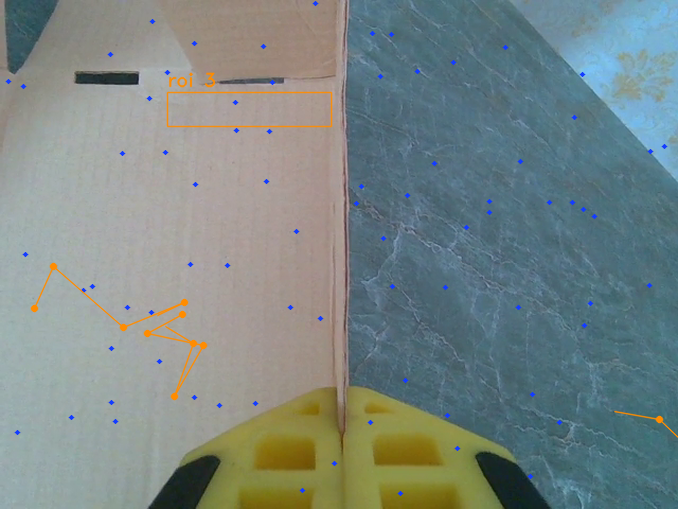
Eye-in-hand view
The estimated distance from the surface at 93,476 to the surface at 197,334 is 5 centimetres.
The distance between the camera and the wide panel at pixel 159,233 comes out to 15 centimetres.
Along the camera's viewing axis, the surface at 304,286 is 16 centimetres out.
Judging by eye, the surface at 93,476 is 12 centimetres from the camera.
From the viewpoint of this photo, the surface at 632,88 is 40 centimetres away.
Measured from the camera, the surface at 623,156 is 38 centimetres away.
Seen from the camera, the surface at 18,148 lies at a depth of 15 centimetres.
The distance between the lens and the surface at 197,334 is 14 centimetres.
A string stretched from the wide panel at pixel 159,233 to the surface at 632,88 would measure 45 centimetres.
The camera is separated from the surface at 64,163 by 15 centimetres.
